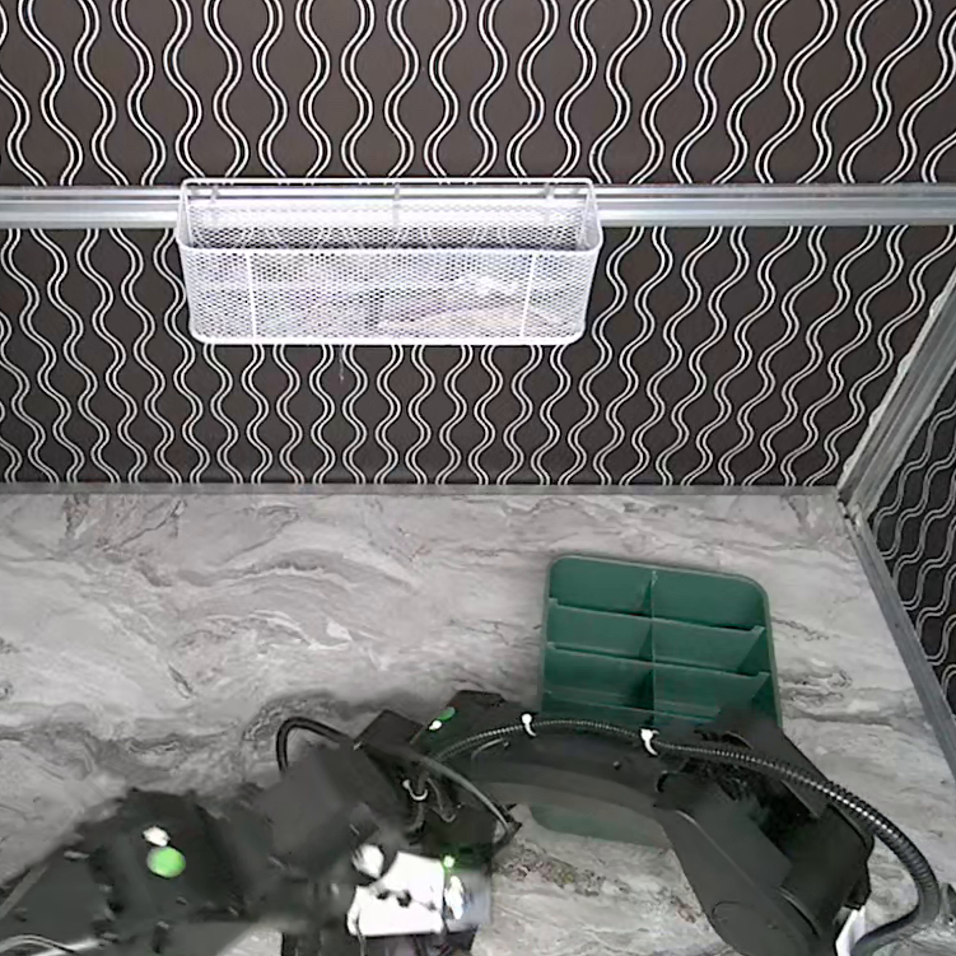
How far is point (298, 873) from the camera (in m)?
0.524
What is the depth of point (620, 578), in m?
1.044
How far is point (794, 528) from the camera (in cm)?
119.4
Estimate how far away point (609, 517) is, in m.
1.208
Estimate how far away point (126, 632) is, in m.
1.090
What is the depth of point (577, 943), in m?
0.866
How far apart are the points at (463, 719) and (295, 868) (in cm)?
23.4
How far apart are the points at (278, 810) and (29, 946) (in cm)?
14.3
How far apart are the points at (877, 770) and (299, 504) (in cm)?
72.0
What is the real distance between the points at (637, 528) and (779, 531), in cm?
18.0
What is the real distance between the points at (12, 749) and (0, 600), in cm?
20.8
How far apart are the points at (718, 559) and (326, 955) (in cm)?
76.5
